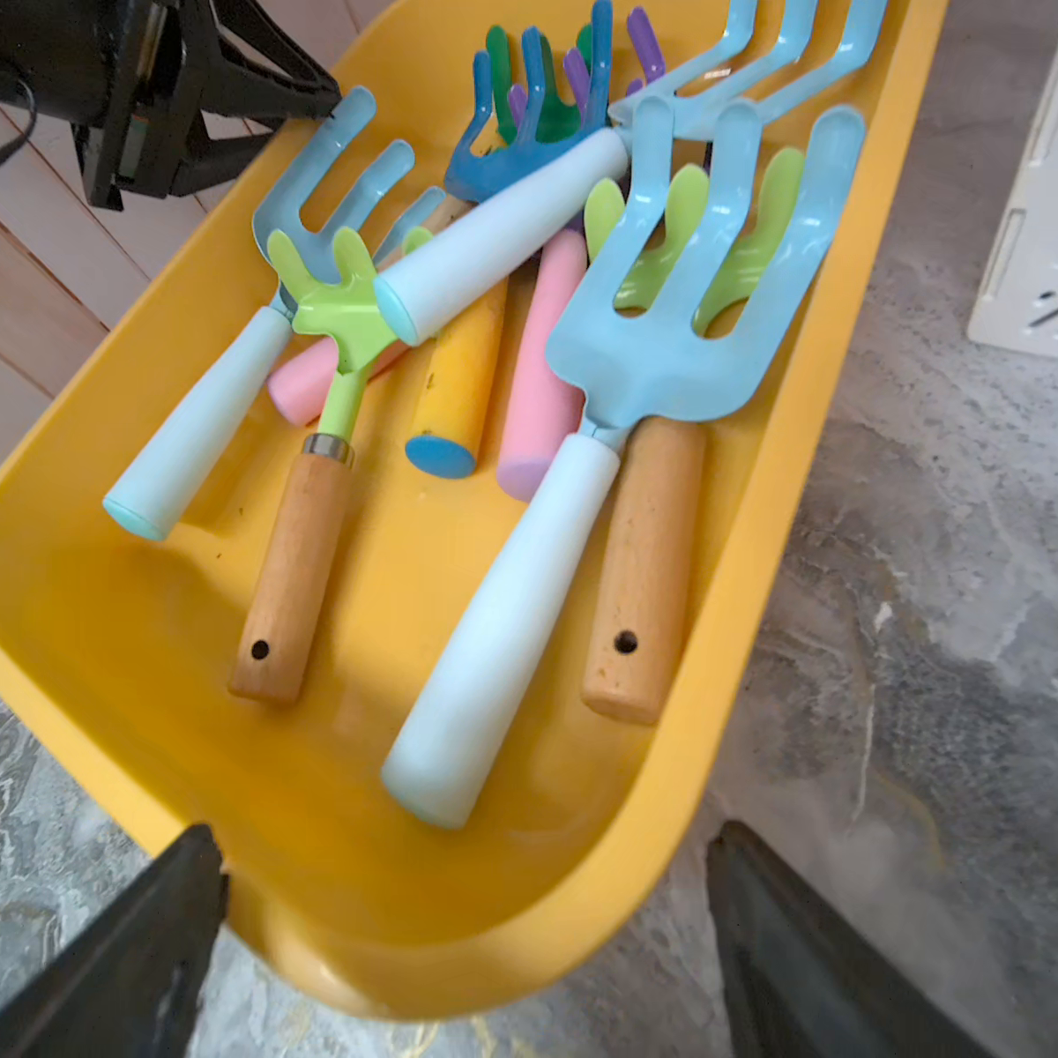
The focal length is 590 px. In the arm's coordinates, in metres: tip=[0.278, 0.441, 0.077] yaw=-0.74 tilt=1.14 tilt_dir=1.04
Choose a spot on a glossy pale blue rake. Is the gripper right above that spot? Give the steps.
Glossy pale blue rake: pixel (641, 365)
Spot straight below the gripper: (580, 901)
Gap right in the picture ≈ 0.041 m
Gap up in the picture ≈ 0.109 m
Picture right, in the arm's axes = (cos(yaw), sin(yaw)) = (cos(-0.74), sin(-0.74)) = (0.738, -0.674)
Picture up, in the arm's axes = (-sin(yaw), cos(yaw)) = (0.674, 0.738)
Move = gap right * picture right + gap up * picture up = 0.041 * (0.738, -0.674) + 0.109 * (0.674, 0.738) = (0.104, 0.053) m
Goal = tip + move = (0.278, 0.441) + (0.104, 0.053) = (0.382, 0.494) m
Distance to move = sqrt(0.104^2 + 0.053^2) = 0.117 m
Lined up (within 0.02 m)? 0.117 >= 0.02, so no
